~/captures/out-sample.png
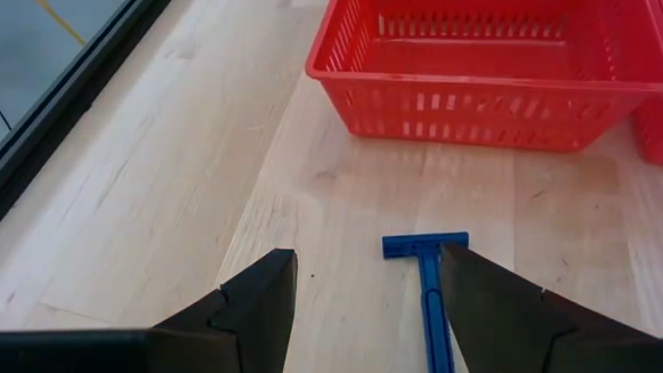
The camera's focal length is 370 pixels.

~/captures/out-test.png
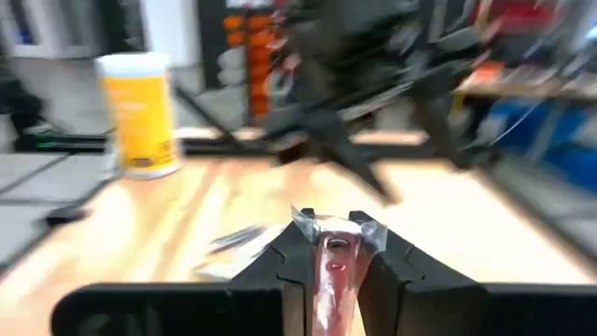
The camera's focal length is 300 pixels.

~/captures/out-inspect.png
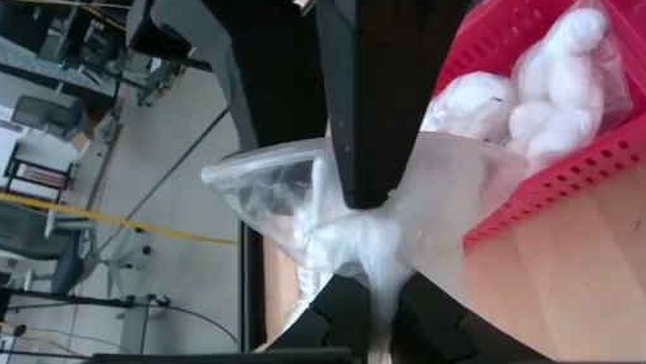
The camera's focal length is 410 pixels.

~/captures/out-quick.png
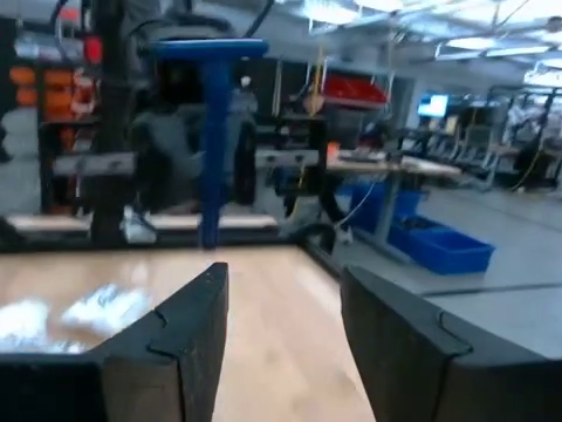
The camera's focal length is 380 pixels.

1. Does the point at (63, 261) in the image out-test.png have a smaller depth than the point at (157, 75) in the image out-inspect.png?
yep
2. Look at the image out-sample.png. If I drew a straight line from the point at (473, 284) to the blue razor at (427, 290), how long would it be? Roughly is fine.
approximately 9 centimetres
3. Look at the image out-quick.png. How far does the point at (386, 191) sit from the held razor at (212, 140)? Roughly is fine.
approximately 321 centimetres
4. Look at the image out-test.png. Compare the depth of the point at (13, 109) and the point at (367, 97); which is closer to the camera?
the point at (367, 97)
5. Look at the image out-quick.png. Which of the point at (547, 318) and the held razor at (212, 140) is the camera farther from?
the point at (547, 318)
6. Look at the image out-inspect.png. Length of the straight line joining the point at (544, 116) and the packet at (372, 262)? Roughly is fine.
approximately 14 centimetres
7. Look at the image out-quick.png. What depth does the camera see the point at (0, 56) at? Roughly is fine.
approximately 329 centimetres
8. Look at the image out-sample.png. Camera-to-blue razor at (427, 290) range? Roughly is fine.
approximately 17 centimetres
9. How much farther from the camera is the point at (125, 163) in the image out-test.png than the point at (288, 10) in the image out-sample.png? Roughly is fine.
25 centimetres
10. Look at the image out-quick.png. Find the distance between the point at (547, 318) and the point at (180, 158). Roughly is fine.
approximately 296 centimetres
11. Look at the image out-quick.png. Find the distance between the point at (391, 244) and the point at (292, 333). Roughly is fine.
approximately 302 centimetres
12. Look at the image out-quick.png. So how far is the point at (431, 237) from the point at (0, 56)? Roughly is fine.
approximately 420 centimetres
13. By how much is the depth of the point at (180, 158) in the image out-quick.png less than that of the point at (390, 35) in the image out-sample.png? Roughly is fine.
5 centimetres
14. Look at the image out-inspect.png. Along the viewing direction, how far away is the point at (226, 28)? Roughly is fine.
approximately 12 centimetres
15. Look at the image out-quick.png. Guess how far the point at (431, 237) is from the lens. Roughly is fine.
approximately 325 centimetres
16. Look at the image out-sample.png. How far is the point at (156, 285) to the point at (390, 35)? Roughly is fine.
approximately 22 centimetres
